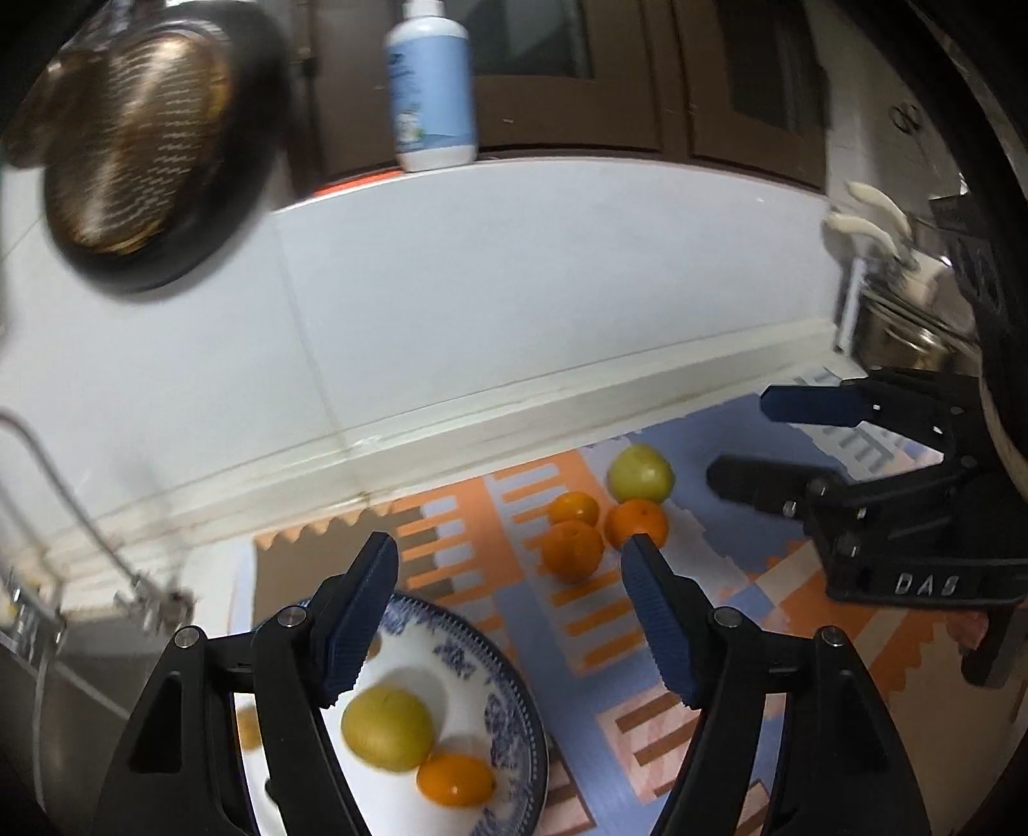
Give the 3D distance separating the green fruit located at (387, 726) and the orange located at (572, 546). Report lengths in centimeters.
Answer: 15.0 cm
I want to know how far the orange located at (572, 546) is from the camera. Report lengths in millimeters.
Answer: 235 mm
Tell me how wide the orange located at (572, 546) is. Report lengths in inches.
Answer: 1.5 in
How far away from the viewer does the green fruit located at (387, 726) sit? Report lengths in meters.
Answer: 0.140 m
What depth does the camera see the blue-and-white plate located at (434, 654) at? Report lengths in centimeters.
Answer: 20.5 cm
